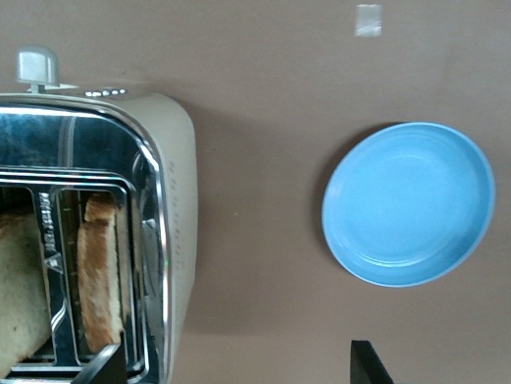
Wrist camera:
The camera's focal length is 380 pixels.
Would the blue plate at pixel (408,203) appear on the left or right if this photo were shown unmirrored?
right

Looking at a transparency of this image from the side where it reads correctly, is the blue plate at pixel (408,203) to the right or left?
right

